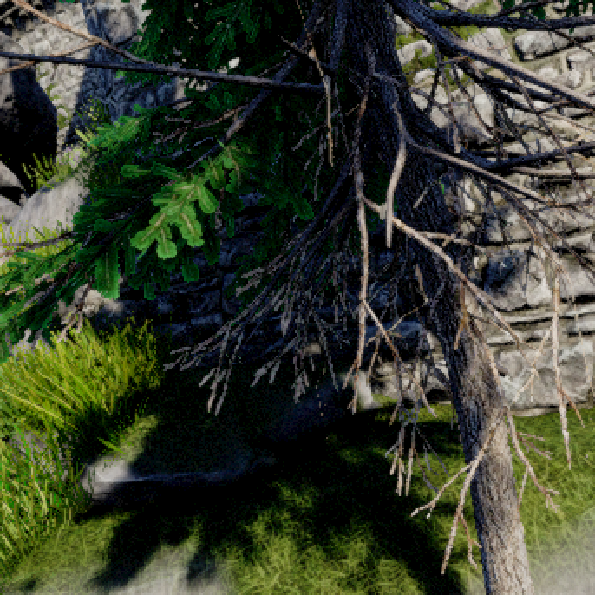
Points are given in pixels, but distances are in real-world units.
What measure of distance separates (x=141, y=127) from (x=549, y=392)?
4.12m

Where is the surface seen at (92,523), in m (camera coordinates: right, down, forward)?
(-1.67, 1.87, 4.38)

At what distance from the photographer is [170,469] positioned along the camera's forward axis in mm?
4613

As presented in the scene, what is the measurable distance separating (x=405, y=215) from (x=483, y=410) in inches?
39.8

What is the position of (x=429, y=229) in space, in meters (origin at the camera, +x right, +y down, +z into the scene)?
(0.62, -0.29, 2.65)

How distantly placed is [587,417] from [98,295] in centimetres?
593

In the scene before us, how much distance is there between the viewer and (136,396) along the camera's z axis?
5.50m

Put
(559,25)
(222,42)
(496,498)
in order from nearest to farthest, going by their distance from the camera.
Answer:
1. (559,25)
2. (496,498)
3. (222,42)

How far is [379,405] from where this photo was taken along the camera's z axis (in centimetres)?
558

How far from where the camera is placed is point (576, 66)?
5.50 metres

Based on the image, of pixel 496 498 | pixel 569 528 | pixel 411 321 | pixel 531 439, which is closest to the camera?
pixel 496 498

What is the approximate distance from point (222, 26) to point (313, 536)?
10.6 ft

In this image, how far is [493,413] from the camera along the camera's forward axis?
2.61 m

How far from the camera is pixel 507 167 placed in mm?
2339

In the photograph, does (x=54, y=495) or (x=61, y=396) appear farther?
(x=61, y=396)

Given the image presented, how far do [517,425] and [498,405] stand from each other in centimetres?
237

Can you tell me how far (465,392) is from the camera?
2639 millimetres

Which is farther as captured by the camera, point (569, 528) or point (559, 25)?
point (569, 528)

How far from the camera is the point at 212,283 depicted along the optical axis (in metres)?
6.94

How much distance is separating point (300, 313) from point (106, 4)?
6715mm

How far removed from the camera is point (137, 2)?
7891 mm

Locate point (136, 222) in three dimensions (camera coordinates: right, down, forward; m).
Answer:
(-0.55, -0.23, 2.01)

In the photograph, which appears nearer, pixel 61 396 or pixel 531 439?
pixel 531 439
